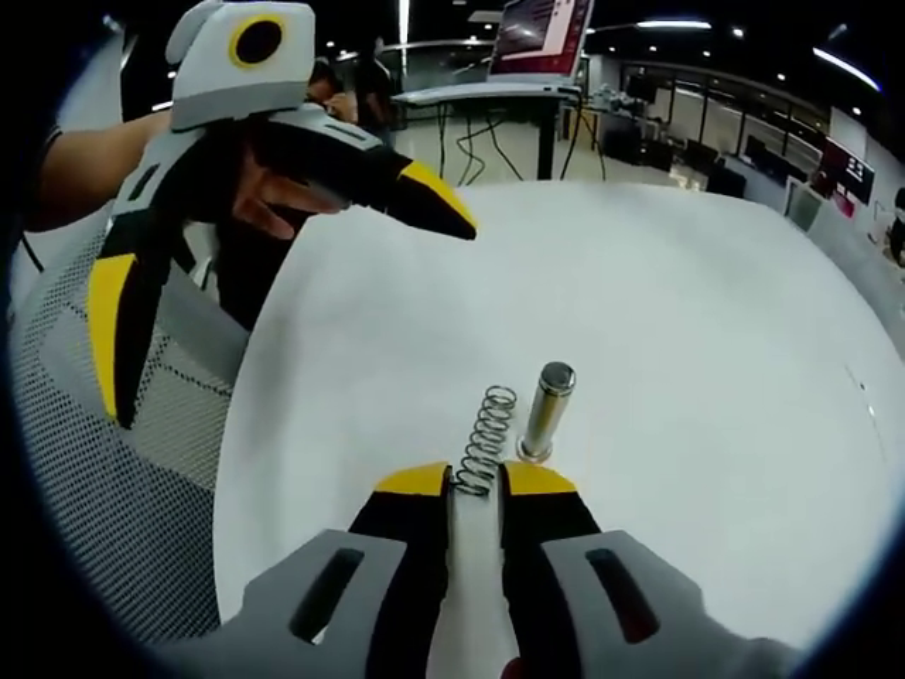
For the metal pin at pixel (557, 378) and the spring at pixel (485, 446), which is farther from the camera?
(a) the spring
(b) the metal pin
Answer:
a
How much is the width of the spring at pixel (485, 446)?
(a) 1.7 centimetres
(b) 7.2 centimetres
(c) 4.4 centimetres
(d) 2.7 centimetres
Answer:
a
